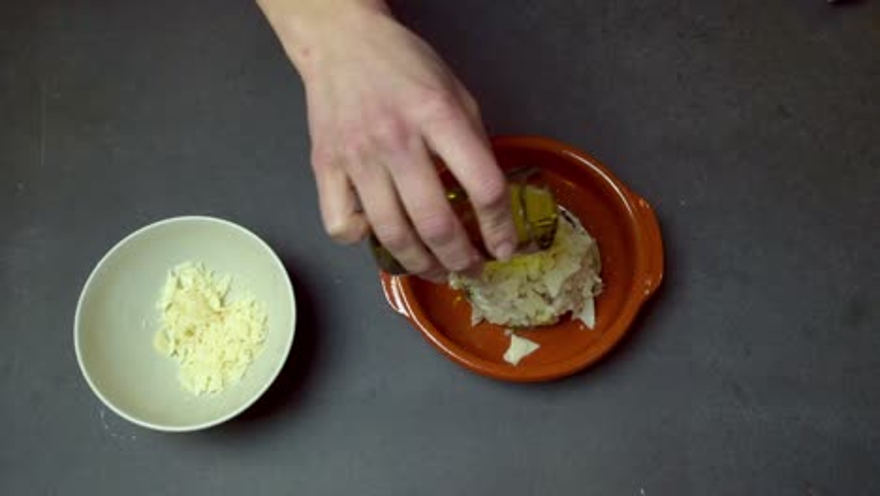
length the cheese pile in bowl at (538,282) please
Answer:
8.3 cm
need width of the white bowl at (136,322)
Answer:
13.9 cm
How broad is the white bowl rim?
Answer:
13.5 cm
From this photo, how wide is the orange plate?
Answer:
15.2 cm
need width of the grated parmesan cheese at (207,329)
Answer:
7.1 cm
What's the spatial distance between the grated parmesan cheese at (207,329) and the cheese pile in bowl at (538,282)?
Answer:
20.7 cm
